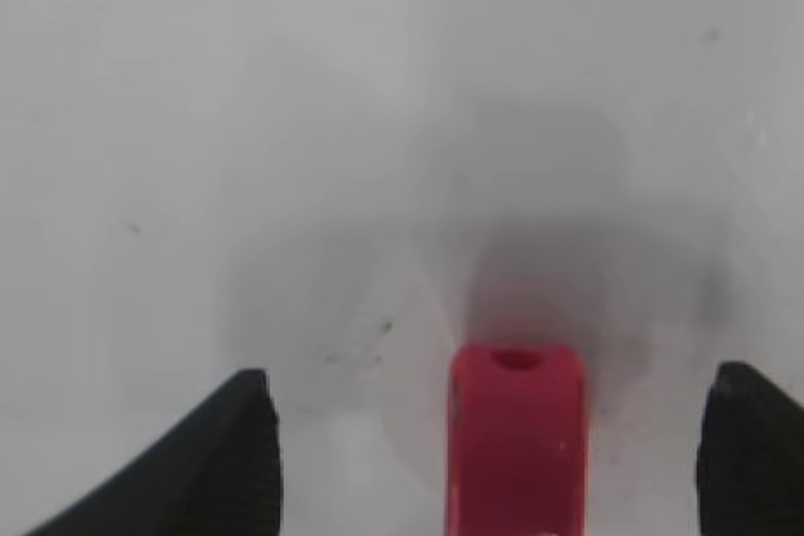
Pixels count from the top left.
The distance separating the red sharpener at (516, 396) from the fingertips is 0.2 in.
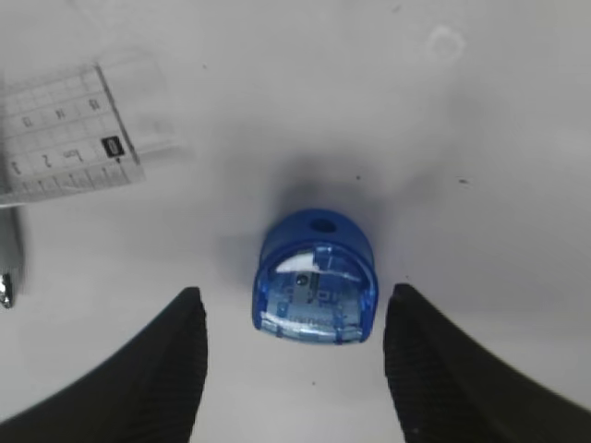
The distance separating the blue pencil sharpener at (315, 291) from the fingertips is 0.3 in.
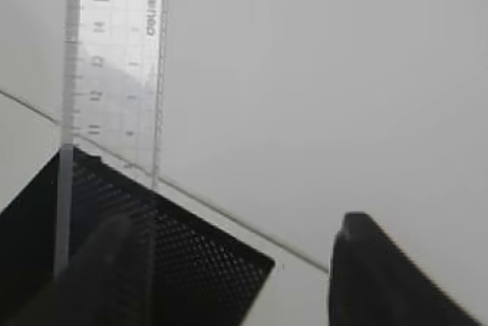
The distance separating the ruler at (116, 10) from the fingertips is 3.9 in.
